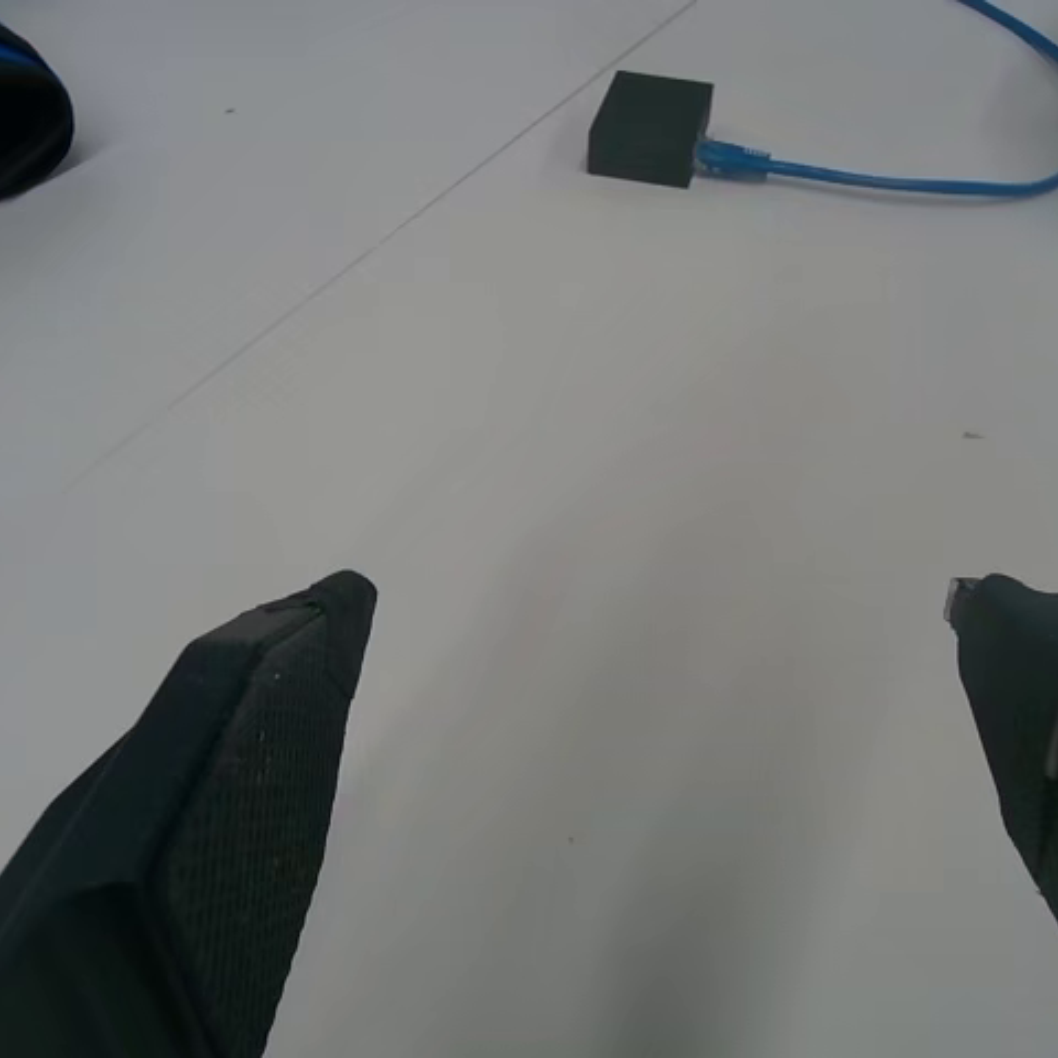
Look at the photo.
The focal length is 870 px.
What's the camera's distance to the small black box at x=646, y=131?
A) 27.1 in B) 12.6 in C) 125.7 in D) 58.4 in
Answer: B
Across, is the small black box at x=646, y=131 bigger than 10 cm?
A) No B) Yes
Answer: A
